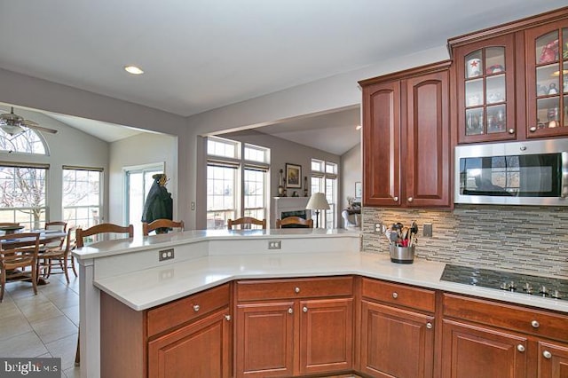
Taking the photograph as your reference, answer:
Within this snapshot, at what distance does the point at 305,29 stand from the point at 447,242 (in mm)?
2050

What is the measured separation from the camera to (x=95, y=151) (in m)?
6.62

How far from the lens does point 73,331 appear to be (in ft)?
9.53

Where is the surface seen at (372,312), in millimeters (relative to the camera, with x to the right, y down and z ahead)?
(636, 891, 2012)

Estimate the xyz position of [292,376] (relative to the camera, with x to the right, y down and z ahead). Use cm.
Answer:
(6, 136, 202)

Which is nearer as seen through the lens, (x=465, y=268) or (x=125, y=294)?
(x=125, y=294)

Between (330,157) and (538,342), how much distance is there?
25.7 ft

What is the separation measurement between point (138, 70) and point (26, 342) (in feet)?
9.35

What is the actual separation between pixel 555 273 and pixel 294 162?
5.56 metres

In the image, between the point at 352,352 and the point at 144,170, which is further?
the point at 144,170

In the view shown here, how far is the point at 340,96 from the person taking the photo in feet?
9.46

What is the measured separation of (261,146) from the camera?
610cm

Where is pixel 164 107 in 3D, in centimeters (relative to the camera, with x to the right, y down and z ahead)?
(-172, -117, 404)

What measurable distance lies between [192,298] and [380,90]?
82.8 inches

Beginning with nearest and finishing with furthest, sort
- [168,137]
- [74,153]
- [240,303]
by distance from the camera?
[240,303] < [168,137] < [74,153]

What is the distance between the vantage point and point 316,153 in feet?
26.9

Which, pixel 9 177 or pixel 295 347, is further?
pixel 9 177

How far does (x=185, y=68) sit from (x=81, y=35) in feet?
2.82

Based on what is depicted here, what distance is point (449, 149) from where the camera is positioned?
6.61ft

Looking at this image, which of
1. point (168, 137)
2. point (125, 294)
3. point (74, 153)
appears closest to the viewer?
point (125, 294)

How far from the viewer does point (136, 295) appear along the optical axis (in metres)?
1.53

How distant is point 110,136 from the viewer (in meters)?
6.41

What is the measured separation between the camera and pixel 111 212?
6672 millimetres
